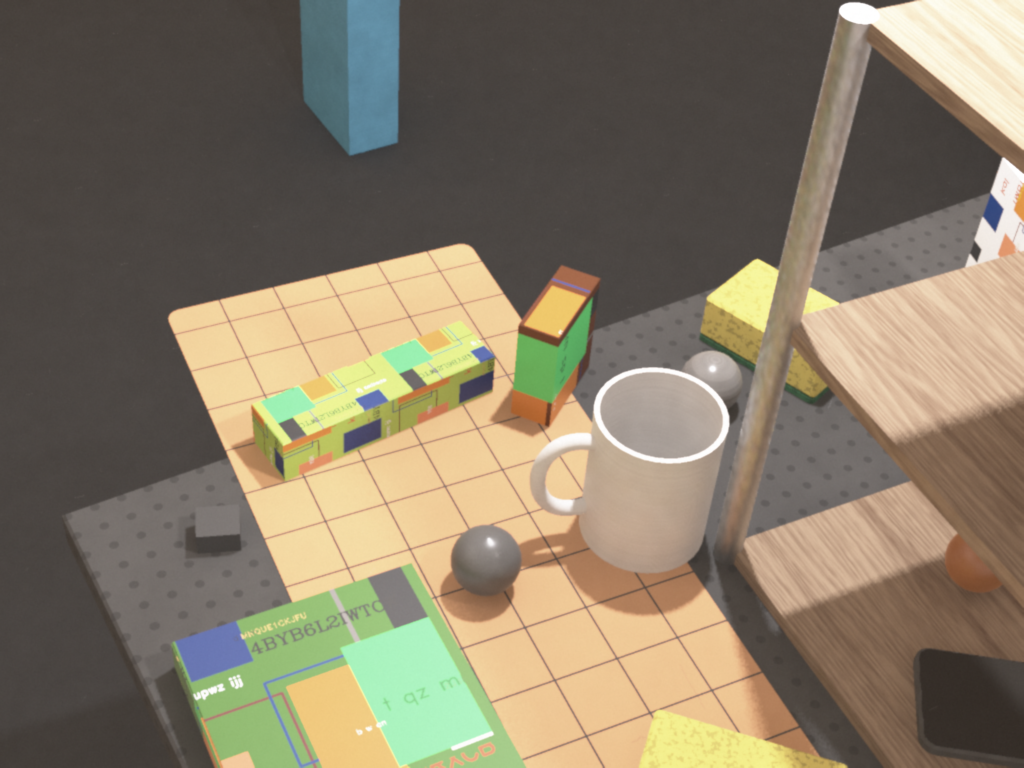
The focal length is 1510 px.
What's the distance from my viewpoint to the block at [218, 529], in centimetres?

91.7 cm

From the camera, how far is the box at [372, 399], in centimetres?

97.9 cm

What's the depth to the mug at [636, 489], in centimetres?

88.3 cm

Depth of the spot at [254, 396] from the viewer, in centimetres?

102.3 cm

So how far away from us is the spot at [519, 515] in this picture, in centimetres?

96.0 cm

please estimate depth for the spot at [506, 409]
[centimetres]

102.9 cm

